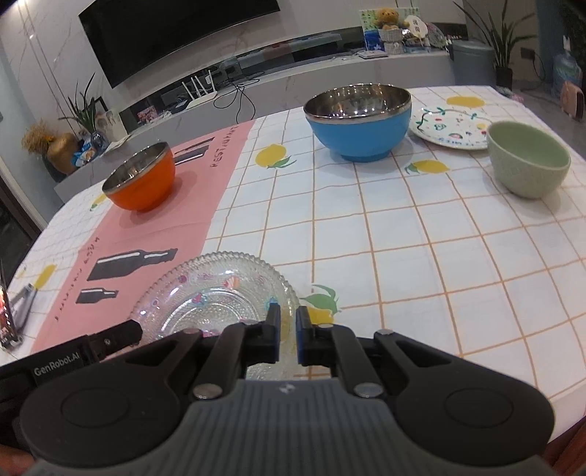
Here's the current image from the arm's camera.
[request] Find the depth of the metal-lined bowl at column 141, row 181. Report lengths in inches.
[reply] ~13 inches
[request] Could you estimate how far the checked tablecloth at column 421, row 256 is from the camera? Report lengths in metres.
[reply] ~0.20 metres
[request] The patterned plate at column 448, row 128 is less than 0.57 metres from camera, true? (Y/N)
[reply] Y
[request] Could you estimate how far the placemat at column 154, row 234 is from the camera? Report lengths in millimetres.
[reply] ~333 millimetres
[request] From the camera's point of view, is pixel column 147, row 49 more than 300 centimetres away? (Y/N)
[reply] N
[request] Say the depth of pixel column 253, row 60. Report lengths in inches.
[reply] ~56 inches
